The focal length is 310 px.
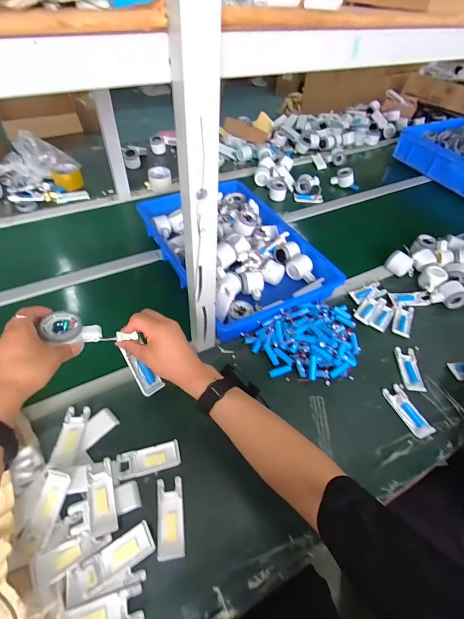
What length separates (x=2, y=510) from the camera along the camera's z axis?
17.95 inches

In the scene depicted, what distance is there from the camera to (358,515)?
33.6 centimetres

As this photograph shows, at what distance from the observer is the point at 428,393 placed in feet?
2.162

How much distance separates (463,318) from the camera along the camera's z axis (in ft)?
2.739

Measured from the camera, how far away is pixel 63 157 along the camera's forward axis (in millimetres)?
1230

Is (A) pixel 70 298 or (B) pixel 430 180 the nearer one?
(A) pixel 70 298

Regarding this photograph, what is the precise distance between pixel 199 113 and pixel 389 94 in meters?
2.046

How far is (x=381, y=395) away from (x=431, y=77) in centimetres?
225.0

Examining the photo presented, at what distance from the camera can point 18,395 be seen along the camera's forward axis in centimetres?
34.6

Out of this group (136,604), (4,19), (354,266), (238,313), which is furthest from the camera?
(354,266)

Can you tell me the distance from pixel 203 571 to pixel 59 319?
1.426 feet

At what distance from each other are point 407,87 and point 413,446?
8.209 ft

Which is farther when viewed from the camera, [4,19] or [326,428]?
[326,428]

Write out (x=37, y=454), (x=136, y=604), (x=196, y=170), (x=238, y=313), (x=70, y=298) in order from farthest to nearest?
(x=70, y=298), (x=238, y=313), (x=37, y=454), (x=136, y=604), (x=196, y=170)

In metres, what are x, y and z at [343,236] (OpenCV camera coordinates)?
(0.486, -0.317, 1.351)

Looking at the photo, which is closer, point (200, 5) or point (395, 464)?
point (200, 5)

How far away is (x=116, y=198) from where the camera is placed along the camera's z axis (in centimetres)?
110.9

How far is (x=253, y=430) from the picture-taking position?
411 millimetres

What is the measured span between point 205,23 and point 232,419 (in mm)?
438

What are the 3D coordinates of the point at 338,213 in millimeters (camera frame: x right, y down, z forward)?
(459, -413, 1327)

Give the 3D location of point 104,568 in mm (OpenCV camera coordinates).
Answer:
(-184, 373, 446)

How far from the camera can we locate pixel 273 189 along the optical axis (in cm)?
116.4

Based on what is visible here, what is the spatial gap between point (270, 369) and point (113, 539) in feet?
1.312
